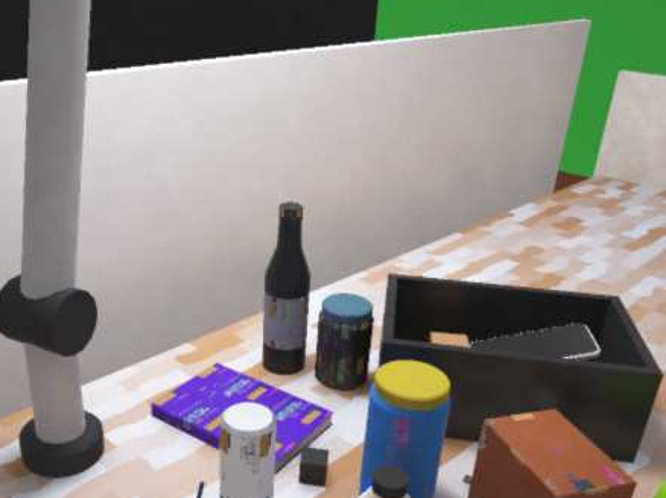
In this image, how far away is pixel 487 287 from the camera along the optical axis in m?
0.998

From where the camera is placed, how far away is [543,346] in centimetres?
89.6

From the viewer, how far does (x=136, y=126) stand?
1001 mm

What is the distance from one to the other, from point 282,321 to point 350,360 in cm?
10.3

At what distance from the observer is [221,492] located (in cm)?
67.2

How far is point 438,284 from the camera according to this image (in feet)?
3.293

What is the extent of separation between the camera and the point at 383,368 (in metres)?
0.738

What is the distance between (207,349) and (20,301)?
14.61 inches

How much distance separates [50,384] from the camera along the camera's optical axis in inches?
28.10

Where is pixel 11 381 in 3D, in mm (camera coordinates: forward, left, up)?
(955, 447, -185)

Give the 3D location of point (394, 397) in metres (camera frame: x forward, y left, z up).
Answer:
(0.696, -0.059, -0.144)

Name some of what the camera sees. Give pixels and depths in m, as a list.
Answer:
- cube (313, 466): 0.759 m
- jar (408, 424): 0.698 m

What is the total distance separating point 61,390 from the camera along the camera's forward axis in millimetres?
721
